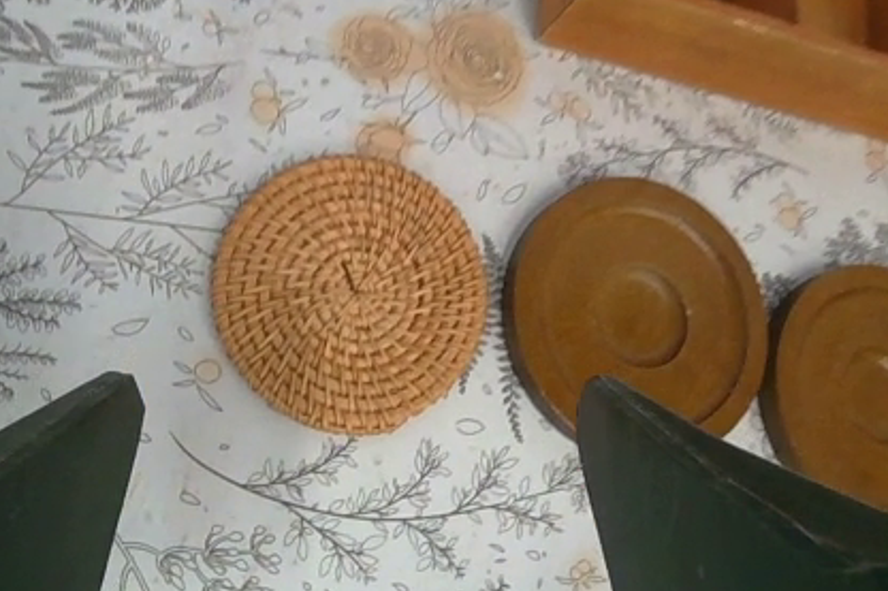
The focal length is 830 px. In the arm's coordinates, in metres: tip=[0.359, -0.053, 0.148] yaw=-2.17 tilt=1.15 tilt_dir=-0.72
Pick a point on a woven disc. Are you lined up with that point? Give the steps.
Woven disc: pixel (351, 274)
Where the gripper would land if it went straight down: (250, 446)
Gap right in the picture ~ 0.031 m
Gap up in the picture ~ 0.059 m
Picture right, in the arm's axes = (cos(yaw), sin(yaw)) = (cos(-2.17), sin(-2.17)) = (-0.564, -0.826)
Picture up, in the arm's axes = (-sin(yaw), cos(yaw)) = (0.826, -0.564)
Move = gap right * picture right + gap up * picture up = 0.031 * (-0.564, -0.826) + 0.059 * (0.826, -0.564) = (0.031, -0.059) m
New position = tip + move = (0.359, -0.053) + (0.031, -0.059) = (0.390, -0.112) m
Length of the move = sqrt(0.031**2 + (-0.059)**2) = 0.067 m
Lined up (within 0.02 m)? 0.067 >= 0.02, so no
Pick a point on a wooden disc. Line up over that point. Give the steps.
Wooden disc: pixel (630, 284)
Where the gripper would land if it went straight down: (250, 446)
Gap right in the picture ~ 0.142 m
Gap up in the picture ~ 0.063 m
Picture right, in the arm's axes = (cos(yaw), sin(yaw)) = (cos(-2.17), sin(-2.17)) = (-0.564, -0.826)
Picture up, in the arm's axes = (-sin(yaw), cos(yaw)) = (0.826, -0.564)
Move = gap right * picture right + gap up * picture up = 0.142 * (-0.564, -0.826) + 0.063 * (0.826, -0.564) = (-0.028, -0.153) m
New position = tip + move = (0.359, -0.053) + (-0.028, -0.153) = (0.331, -0.206) m
Length of the move = sqrt((-0.028)**2 + (-0.153)**2) = 0.156 m
Already lined up (within 0.02 m)? 0.156 >= 0.02, so no
